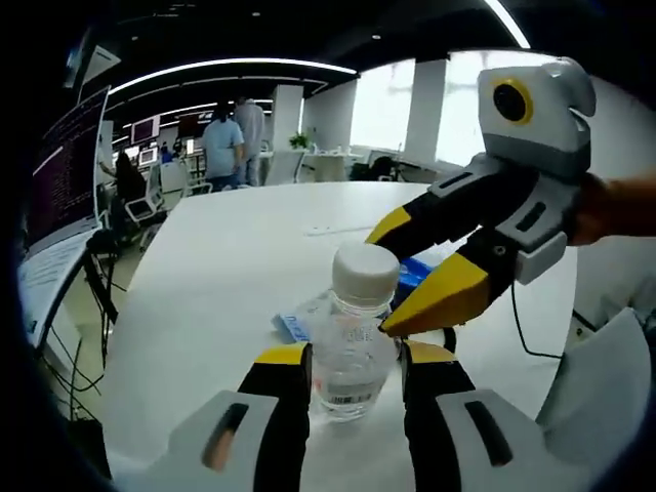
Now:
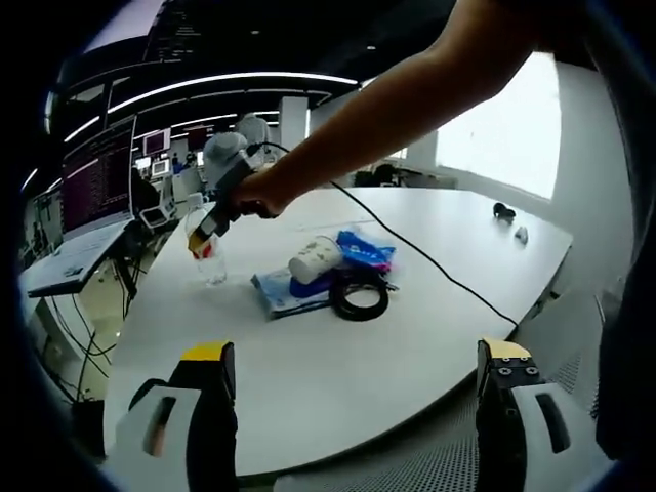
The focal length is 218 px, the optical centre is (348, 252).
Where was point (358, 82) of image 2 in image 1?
[357, 72]
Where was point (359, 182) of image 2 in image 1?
[355, 175]
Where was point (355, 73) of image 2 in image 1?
[354, 62]
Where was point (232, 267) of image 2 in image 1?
[235, 291]
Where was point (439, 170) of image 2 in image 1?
[438, 165]
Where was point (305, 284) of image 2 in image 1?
hidden
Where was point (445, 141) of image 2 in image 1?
[445, 135]
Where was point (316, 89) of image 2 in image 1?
[312, 78]
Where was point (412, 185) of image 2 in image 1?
[409, 179]
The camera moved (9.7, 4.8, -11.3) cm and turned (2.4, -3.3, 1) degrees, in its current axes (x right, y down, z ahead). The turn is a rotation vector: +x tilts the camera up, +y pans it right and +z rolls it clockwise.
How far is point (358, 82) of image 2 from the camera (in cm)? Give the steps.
In image 1: (357, 72)
Lens distortion: too large to triangulate
Depth ≈ 376.9 cm
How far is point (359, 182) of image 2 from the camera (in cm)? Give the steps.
In image 1: (355, 175)
Lens distortion: small
With the camera's turn undone = (355, 175) rotated by (-2.4, 3.3, -1) degrees = (366, 185)
Shift in x = 366 - 359 = 7 px, too small to triangulate
Depth ≈ 301.8 cm
